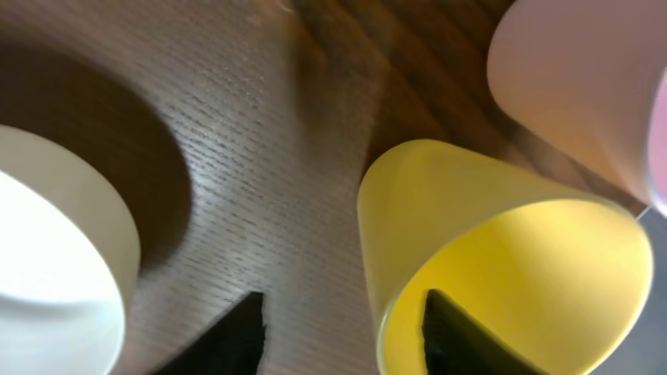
The gap from the gripper tips to the pink cup @ (584, 94) is around 87 mm.
